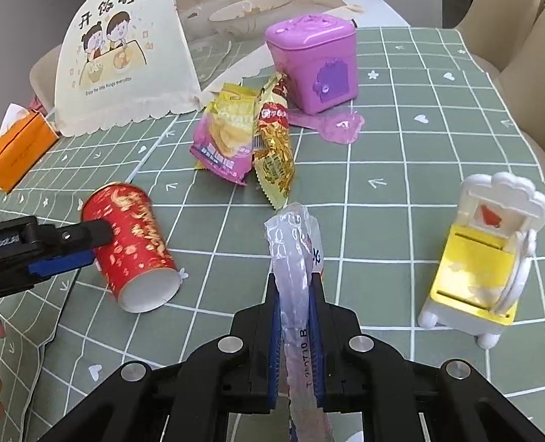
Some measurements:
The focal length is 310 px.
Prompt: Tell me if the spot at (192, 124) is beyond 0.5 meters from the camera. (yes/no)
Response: No

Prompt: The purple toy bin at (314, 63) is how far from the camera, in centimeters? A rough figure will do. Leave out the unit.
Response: 27

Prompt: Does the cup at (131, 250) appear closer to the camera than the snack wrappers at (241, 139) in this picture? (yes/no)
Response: Yes

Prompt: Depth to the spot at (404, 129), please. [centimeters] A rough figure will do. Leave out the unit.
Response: 28

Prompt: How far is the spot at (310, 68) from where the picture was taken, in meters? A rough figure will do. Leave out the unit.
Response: 0.27

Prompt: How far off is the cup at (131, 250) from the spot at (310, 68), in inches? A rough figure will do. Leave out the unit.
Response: 9

